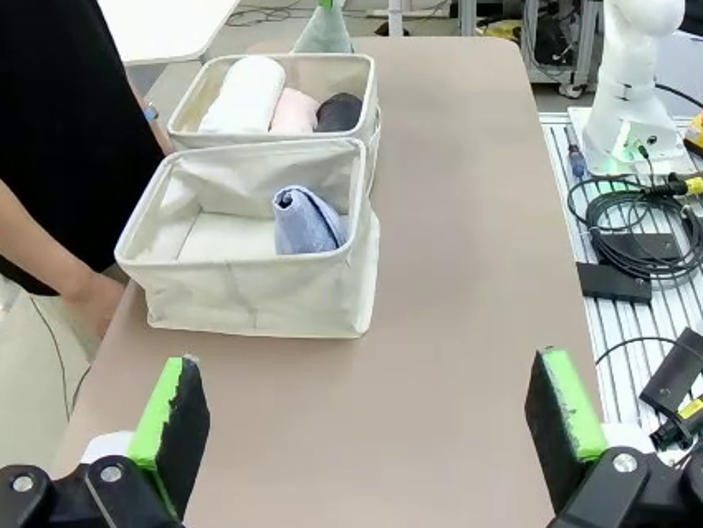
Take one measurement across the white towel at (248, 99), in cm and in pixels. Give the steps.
Real size ≈ 8.7 cm
Opposite edges: (220, 89), (274, 109)
Size in pixels = √((274 - 220)² + (109 - 89)²) = 58 px
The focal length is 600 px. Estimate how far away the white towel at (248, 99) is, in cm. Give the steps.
Distance from the camera = focal length × real size / size in pixels = 600 × 8.7 / 58 = 90.0 cm
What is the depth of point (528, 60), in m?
2.65
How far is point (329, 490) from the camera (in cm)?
54.6
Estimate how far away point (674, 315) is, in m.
0.83
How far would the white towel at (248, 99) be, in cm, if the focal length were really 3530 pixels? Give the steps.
Distance from the camera = focal length × real size / size in pixels = 3530 × 8.7 / 58 = 529.5 cm
